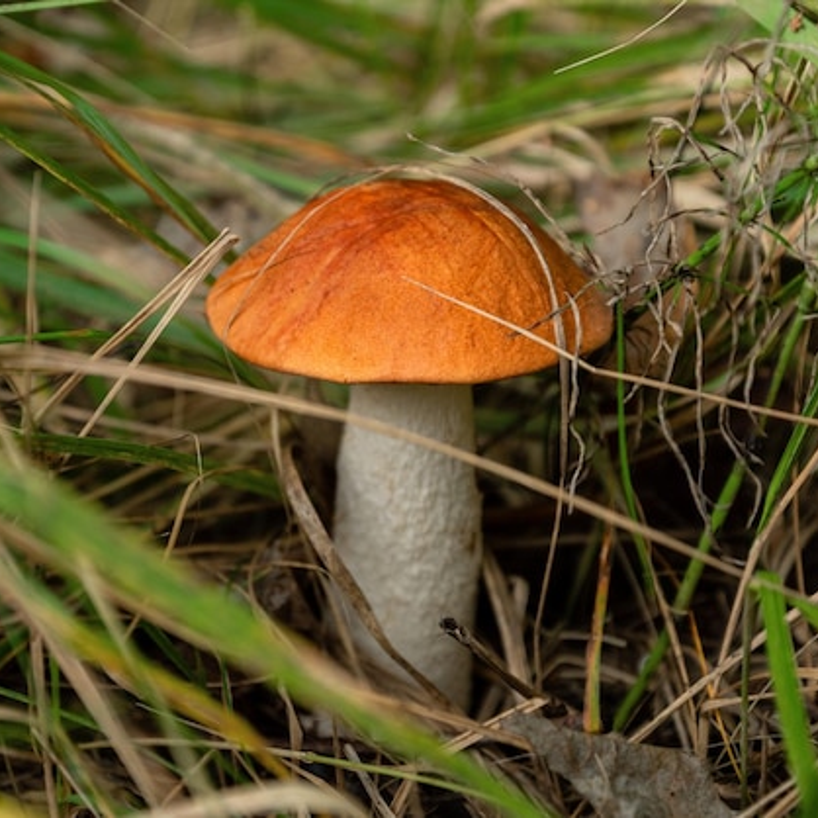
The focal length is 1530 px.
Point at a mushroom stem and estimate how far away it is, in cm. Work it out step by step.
Pixel: (413, 525)
Opposite edges: (398, 384), (453, 701)
Apparent span = √((453 − 398)² + (701 − 384)²) = 322 px
True span ≈ 7.1 cm
Depth = focal length × true span / apparent span = 1530 × 7.1 / 322 = 33.7 cm
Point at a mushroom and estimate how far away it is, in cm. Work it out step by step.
Pixel: (409, 370)
Opposite edges: (398, 179), (429, 680)
Apparent span = √((429 − 398)² + (680 − 179)²) = 502 px
True span ≈ 9.8 cm
Depth = focal length × true span / apparent span = 1530 × 9.8 / 502 = 29.9 cm
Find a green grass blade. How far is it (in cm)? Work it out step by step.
Pixel: (787, 685)
Opposite edges: (766, 574), (811, 813)
Apparent span = √((811 − 766)² + (813 − 574)²) = 243 px
True span ≈ 4.0 cm
Depth = focal length × true span / apparent span = 1530 × 4.0 / 243 = 25.2 cm
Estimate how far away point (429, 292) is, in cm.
28.4
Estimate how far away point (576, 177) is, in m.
0.452
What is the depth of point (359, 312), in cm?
28.4
